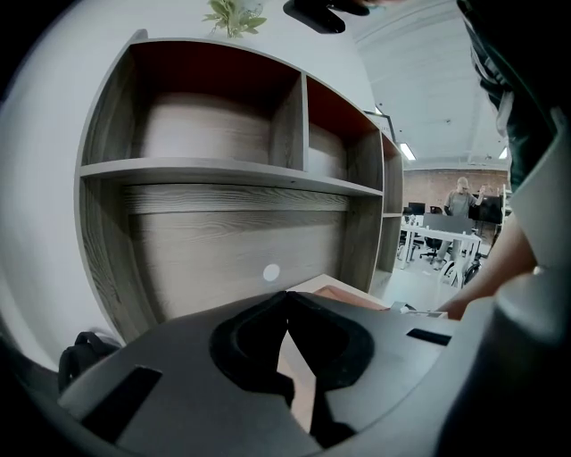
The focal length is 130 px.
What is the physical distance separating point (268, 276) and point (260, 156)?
0.307 metres

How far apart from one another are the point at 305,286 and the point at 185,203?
15.09 inches

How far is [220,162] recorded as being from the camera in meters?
0.140

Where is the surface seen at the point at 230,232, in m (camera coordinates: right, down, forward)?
(-0.122, 0.011, 0.284)

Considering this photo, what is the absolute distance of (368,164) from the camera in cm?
38.5

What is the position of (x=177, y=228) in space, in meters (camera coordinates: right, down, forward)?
(-0.218, 0.001, 0.227)

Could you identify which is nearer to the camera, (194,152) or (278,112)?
(194,152)

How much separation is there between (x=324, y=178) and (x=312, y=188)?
0.097 m

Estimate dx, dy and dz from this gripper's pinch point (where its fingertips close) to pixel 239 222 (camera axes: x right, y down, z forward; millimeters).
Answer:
(-112, -64, 181)

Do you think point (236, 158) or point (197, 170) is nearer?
point (197, 170)

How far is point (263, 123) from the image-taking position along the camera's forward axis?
282 millimetres

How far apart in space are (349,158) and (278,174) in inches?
15.88

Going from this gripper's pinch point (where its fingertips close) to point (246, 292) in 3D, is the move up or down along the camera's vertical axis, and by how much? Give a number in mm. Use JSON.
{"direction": "down", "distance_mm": 117}

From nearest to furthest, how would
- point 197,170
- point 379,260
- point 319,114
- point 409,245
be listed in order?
point 197,170, point 319,114, point 379,260, point 409,245

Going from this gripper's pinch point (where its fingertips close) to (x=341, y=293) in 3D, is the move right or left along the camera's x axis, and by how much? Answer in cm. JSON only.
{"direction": "right", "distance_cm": 15.1}

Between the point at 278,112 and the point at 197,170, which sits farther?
the point at 278,112

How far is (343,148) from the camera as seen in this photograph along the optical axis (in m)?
0.435

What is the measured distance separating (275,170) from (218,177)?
0.090m

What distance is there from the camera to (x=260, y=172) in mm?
171

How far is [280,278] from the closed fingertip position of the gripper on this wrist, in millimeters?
282

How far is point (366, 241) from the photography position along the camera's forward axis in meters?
0.424

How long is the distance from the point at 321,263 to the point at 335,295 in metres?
0.128

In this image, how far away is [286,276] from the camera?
387 mm

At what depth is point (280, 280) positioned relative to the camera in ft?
1.237

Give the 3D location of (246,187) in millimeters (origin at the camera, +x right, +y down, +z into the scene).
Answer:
(-84, -85, 275)

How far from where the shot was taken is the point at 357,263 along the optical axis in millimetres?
457

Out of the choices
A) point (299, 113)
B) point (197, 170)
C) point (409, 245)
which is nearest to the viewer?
point (197, 170)
